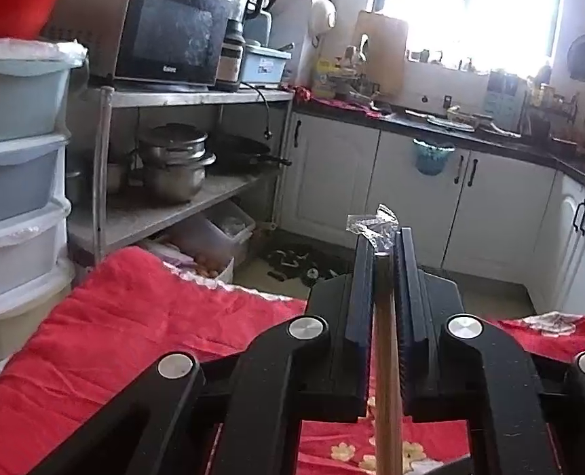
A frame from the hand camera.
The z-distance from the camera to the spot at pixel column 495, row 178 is 1.7 metres.
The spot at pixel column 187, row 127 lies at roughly 1.4 metres from the camera.
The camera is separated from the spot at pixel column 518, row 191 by 1.6 metres.
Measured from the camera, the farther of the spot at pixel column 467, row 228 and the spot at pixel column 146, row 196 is the spot at pixel column 467, row 228.
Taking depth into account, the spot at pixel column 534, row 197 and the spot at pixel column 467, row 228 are 0.3 metres apart.
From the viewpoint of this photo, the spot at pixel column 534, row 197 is 1.6 metres away.
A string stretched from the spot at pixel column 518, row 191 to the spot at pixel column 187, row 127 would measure 1.4 metres.
